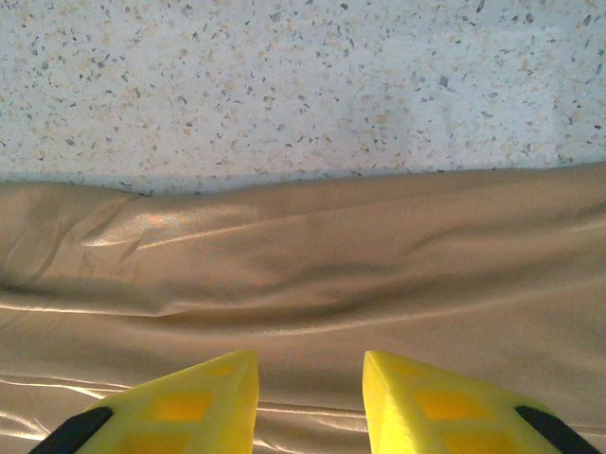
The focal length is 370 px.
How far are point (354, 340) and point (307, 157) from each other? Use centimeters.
9.1 cm
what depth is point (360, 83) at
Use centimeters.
14.9 cm
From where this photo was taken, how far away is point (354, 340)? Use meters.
0.180 m
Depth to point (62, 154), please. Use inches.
7.1 in
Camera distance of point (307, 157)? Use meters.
0.160 m
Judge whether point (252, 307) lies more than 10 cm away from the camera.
yep
